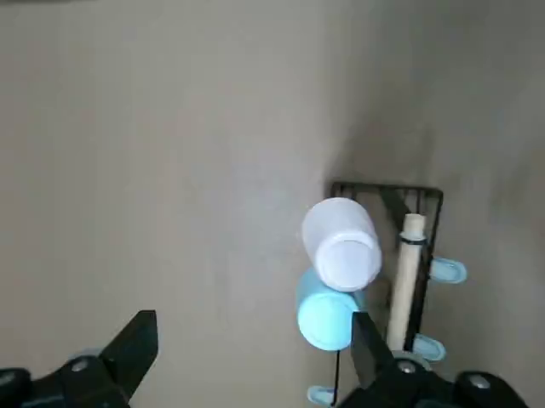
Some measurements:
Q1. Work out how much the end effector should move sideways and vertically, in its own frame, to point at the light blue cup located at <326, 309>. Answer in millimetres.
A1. right: 53 millimetres and down: 56 millimetres

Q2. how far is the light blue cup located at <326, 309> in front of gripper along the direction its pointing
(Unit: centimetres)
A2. 13.1 centimetres

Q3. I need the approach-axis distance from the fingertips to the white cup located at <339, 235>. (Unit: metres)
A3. 0.113 metres

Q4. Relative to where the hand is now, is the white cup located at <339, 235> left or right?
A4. right

